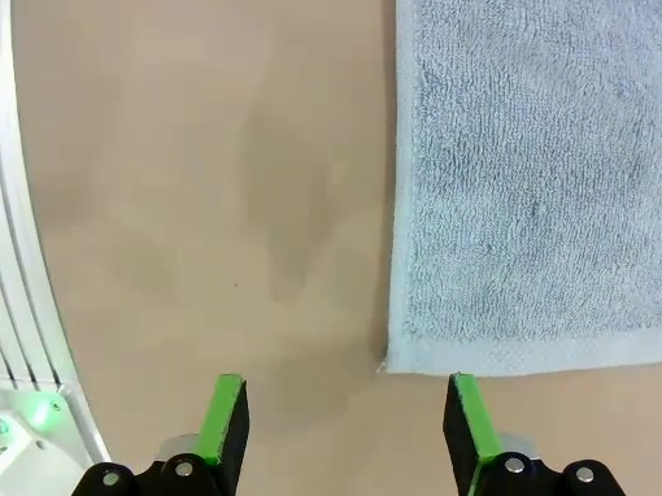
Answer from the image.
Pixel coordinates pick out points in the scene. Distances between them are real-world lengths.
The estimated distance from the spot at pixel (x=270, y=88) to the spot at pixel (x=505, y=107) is 80 millimeters.
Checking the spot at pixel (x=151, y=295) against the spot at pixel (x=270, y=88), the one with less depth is the spot at pixel (x=270, y=88).
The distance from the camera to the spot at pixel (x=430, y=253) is 168 millimeters.
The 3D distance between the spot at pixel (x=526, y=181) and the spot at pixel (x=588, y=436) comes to 134 millimeters.
